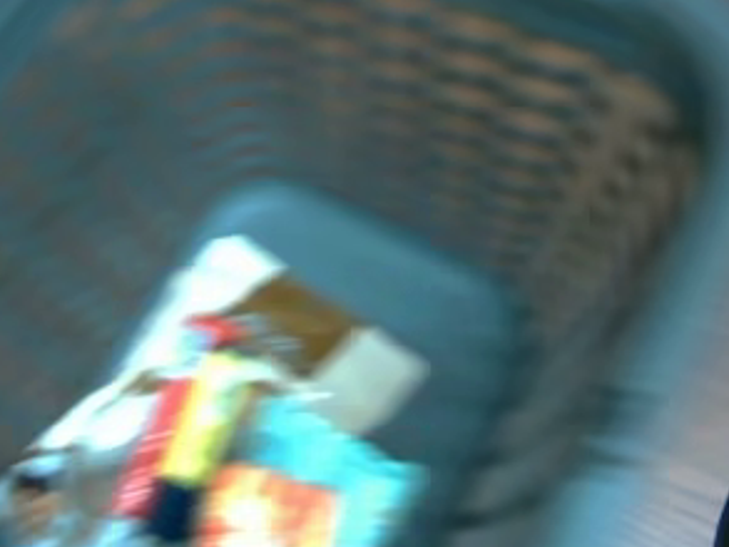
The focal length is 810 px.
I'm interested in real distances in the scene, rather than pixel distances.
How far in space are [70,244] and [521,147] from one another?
9.22 inches

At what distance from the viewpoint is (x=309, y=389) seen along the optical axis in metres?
0.481

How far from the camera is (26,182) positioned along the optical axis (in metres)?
0.364

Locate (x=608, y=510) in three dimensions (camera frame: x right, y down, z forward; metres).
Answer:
(0.065, 0.064, 0.230)

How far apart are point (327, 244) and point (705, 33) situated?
295mm

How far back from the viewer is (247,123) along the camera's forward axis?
0.482 metres

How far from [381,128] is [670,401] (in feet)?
0.782

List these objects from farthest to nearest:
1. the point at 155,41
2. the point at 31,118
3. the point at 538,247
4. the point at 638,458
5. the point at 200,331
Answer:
the point at 200,331 → the point at 538,247 → the point at 155,41 → the point at 31,118 → the point at 638,458

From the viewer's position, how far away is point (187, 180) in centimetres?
49.3

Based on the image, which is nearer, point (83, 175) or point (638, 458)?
point (638, 458)

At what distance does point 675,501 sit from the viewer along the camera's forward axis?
495mm

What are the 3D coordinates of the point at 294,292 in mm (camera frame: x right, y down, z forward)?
(-45, 12, 516)

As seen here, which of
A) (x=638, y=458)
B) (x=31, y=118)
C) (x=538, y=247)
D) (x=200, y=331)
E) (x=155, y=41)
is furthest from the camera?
(x=200, y=331)

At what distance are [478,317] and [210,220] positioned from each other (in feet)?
0.605

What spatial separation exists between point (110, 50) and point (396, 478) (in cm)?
28.1

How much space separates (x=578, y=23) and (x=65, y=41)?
8.48 inches

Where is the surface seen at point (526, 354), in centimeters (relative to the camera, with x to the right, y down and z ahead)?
(9.3, 4.7, 49.0)

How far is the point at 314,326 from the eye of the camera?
50.4 cm

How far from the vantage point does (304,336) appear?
0.499 meters

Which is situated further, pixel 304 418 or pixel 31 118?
pixel 304 418

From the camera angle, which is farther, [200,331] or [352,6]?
[200,331]

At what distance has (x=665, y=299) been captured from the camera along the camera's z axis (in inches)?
9.85

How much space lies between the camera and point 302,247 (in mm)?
535
